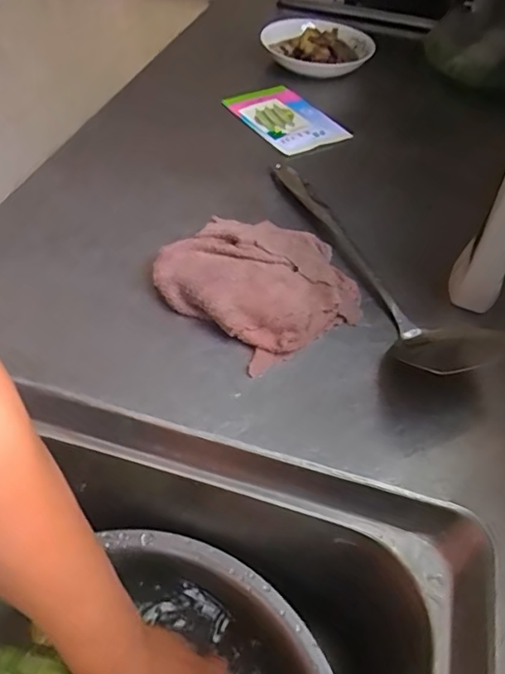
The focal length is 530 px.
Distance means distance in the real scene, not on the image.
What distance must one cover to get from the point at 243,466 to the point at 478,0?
114.6cm

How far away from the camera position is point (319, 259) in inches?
19.70

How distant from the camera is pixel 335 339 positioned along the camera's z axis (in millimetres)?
467

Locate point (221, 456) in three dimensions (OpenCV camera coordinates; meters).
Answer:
(-0.023, 0.088, 0.394)

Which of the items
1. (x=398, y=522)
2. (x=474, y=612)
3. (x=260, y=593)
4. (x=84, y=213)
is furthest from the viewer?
(x=84, y=213)

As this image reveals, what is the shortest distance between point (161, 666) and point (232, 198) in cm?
46.1

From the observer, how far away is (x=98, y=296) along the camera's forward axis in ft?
1.594

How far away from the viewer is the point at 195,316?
0.467m

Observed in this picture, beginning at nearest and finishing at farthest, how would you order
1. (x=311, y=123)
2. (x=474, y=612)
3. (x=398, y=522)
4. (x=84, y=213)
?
(x=474, y=612)
(x=398, y=522)
(x=84, y=213)
(x=311, y=123)

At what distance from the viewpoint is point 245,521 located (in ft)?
1.486

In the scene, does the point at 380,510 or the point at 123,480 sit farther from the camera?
the point at 123,480

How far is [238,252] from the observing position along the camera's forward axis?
18.78 inches

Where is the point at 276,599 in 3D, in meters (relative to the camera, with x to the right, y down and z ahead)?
(0.020, 0.209, 0.426)

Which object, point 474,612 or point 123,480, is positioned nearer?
point 474,612

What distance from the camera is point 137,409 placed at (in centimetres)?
40.1

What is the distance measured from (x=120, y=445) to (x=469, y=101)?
76.5 centimetres

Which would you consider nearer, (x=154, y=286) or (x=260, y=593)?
(x=260, y=593)

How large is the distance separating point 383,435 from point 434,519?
0.221 feet

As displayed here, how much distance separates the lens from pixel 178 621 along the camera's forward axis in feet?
1.472

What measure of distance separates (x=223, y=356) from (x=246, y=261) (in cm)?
8.8

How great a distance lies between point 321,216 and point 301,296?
134 mm

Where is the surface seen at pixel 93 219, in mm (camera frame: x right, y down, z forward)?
(-165, -122, 551)

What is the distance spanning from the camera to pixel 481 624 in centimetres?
33.3
